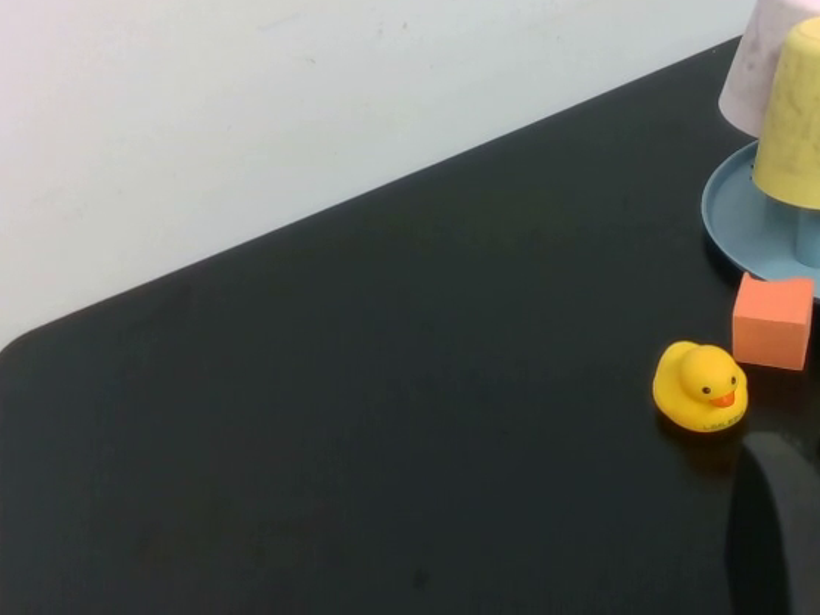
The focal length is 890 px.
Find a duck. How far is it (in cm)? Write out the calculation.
Location: (701, 393)
Edge pixels: (654, 386), (745, 386)
Apparent size = 745 - 654 = 91 px
Actual size ≈ 4.5 cm
Distance from the camera = focal length · actual size / apparent size = 890 · 4.5 / 91 = 44.0 cm
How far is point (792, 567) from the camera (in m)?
0.083
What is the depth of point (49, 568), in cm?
44.5
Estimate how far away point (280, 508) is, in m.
0.452
